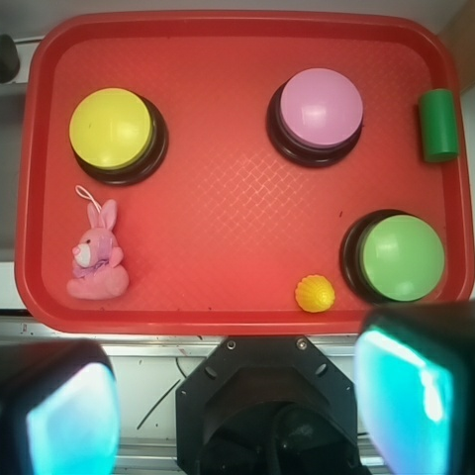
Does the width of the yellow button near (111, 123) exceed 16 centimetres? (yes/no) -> No.
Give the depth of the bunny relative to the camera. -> 26.8 centimetres.
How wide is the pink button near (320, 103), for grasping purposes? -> 7.0 centimetres.
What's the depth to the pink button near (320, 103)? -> 27.6 centimetres.
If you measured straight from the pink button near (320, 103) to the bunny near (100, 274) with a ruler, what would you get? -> 23.5 centimetres.
